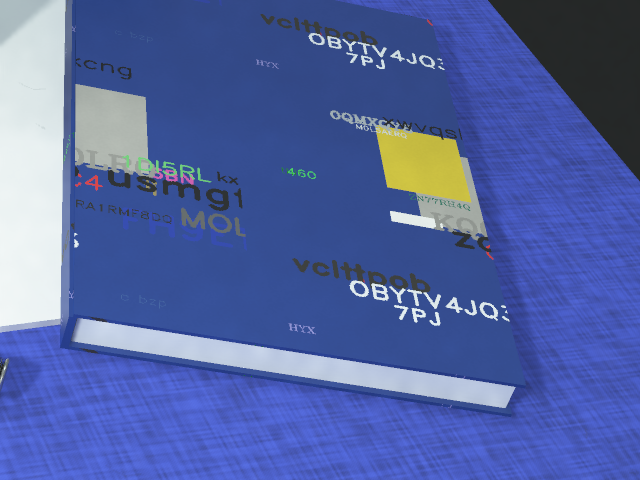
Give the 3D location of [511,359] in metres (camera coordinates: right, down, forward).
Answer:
(0.050, 0.031, 0.497)

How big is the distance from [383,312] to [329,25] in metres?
0.138

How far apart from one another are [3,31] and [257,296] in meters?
0.136

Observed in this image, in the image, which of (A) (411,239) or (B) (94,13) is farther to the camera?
(B) (94,13)

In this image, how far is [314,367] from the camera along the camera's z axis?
48.2 centimetres

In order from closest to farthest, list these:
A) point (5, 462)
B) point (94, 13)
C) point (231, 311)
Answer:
point (5, 462), point (231, 311), point (94, 13)

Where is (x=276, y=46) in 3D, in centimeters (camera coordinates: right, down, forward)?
(-1.3, -5.9, 58.3)

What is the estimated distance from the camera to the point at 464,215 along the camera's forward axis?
1.779ft

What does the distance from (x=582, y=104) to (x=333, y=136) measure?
4.995 ft

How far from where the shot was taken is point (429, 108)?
1.908 ft

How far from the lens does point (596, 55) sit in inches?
84.28

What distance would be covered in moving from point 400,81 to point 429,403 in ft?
0.439

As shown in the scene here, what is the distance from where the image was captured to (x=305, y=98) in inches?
22.26

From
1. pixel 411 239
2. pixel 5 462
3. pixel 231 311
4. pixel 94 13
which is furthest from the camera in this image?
pixel 94 13

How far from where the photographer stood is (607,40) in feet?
7.139

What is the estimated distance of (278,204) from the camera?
0.520 m

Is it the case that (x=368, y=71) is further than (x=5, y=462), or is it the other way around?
(x=368, y=71)

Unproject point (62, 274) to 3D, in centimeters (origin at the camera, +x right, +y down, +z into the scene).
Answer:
(-6.6, 0.9, 48.6)

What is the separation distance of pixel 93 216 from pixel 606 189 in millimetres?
186

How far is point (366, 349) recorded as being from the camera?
1.584ft

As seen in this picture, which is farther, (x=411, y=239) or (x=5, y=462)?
(x=411, y=239)

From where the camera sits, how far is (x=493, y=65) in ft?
2.105
